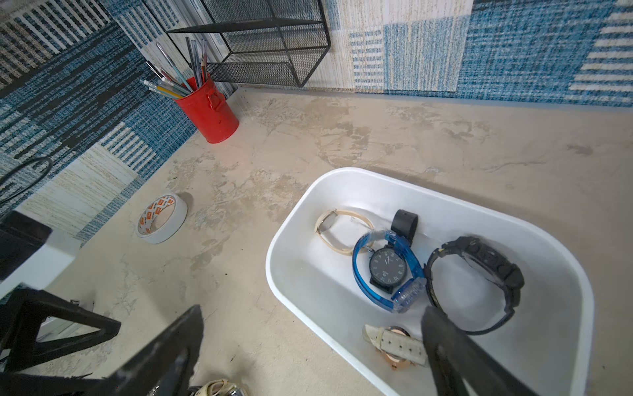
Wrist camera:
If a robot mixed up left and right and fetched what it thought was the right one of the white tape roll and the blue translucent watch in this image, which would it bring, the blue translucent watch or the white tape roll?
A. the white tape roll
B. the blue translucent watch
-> A. the white tape roll
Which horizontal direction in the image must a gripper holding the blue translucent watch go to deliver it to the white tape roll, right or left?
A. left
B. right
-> A. left
